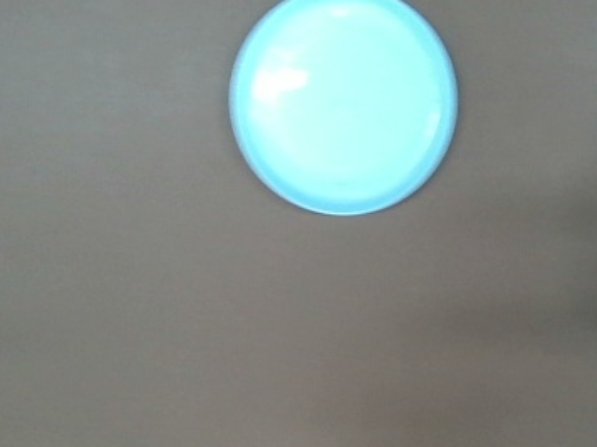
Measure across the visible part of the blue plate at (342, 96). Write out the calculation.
Actual span ≈ 19.0 cm
Opposite edges: (230, 100), (456, 100)
Span in pixels = 456 - 230 = 226 px
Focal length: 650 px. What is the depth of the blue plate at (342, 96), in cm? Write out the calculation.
Distance from the camera = focal length · actual span / span in pixels = 650 · 19.0 / 226 = 54.6 cm
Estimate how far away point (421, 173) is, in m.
0.559
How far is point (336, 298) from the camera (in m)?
0.603
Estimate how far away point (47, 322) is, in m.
0.611
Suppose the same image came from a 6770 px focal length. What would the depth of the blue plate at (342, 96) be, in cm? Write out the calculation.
Distance from the camera = focal length · actual span / span in pixels = 6770 · 19.0 / 226 = 569.2 cm
